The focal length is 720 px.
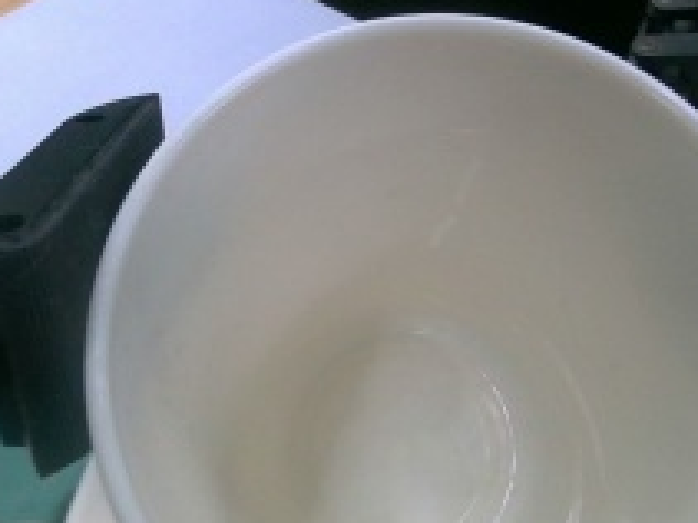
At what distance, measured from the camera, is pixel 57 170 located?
85 mm

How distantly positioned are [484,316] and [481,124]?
0.033 meters

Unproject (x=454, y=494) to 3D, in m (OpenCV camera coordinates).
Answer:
(0.016, 0.036, 0.113)

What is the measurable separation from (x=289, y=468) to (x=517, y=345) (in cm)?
4.0

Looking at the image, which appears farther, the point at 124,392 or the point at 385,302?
the point at 385,302

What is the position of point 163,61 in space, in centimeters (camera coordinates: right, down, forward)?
(-11.6, -12.6, 44.9)

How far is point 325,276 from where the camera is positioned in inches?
4.34

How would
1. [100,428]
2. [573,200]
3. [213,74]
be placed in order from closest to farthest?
[100,428]
[573,200]
[213,74]

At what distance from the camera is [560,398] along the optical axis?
10.8cm

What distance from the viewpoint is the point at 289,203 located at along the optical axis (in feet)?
0.332

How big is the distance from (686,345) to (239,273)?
60mm

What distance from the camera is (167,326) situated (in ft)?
0.296

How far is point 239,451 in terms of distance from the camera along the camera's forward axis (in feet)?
0.342

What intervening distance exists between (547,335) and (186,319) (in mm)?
53

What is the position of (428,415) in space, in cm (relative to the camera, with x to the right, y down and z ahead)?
(1.3, 2.5, 11.8)

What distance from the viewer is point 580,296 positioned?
0.104m

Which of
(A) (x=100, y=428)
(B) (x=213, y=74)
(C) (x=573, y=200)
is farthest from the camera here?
(B) (x=213, y=74)

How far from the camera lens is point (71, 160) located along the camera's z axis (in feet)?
0.287

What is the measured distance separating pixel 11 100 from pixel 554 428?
381 mm

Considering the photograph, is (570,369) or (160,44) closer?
(570,369)

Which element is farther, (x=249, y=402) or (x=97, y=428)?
(x=249, y=402)

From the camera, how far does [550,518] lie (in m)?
0.105

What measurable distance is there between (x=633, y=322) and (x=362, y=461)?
0.153 ft
